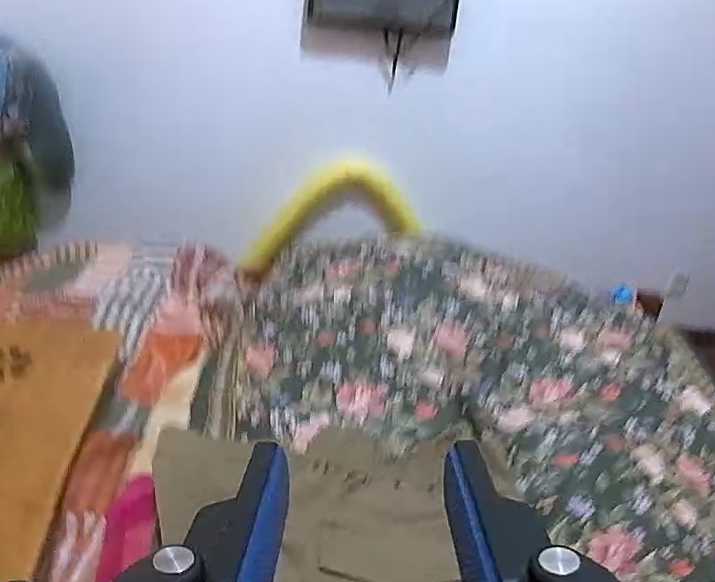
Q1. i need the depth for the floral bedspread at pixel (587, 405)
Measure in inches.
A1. 24.3 in.

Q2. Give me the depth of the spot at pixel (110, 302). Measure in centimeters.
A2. 90.0 cm.

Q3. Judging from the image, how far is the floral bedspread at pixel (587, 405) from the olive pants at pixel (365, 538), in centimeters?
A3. 36.3 cm.

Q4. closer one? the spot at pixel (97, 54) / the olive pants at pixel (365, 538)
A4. The olive pants at pixel (365, 538).

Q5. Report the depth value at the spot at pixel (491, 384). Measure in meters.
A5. 0.665 m.

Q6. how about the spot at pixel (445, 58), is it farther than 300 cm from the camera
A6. No.

